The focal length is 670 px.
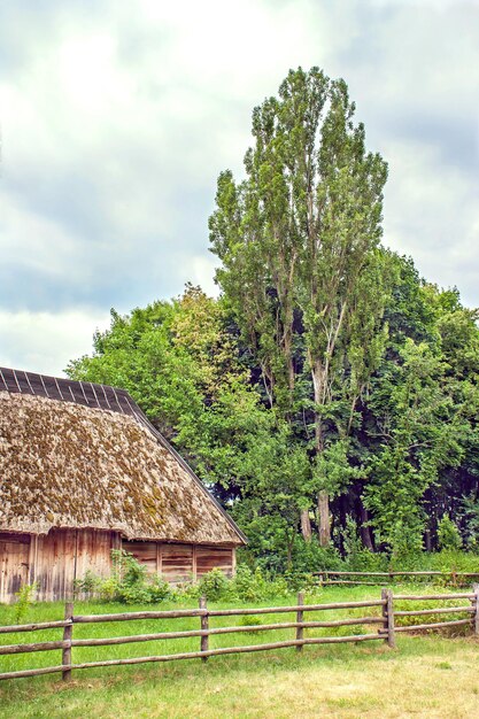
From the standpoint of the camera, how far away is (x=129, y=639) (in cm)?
1080

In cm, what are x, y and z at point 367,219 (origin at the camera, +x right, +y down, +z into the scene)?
(575, -629, 3033)

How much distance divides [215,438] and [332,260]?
9.65 m

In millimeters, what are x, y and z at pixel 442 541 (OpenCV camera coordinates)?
(8855, 7930, 29312)

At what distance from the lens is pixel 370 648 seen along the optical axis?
43.3ft

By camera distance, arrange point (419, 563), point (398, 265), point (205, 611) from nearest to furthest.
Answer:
point (205, 611), point (419, 563), point (398, 265)

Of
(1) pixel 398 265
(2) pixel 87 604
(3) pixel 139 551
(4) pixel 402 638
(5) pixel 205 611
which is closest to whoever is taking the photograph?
(5) pixel 205 611

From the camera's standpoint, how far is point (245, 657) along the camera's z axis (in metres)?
12.2

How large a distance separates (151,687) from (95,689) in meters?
0.81

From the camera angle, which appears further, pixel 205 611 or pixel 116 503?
pixel 116 503

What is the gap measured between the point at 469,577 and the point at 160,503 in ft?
36.1

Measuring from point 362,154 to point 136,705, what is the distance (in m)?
27.6

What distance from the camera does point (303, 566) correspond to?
2741 centimetres

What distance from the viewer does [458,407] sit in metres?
30.9

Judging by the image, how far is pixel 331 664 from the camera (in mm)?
11789

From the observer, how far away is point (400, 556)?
27297 mm

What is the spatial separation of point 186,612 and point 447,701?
431 cm

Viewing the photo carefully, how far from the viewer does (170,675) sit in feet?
35.3

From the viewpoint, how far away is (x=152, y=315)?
41.1 metres

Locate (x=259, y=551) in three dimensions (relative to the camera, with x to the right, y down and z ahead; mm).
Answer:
(843, 8309, 29062)

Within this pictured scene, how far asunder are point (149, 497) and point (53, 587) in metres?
4.26

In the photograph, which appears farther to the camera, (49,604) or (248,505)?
(248,505)

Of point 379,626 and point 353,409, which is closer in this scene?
point 379,626
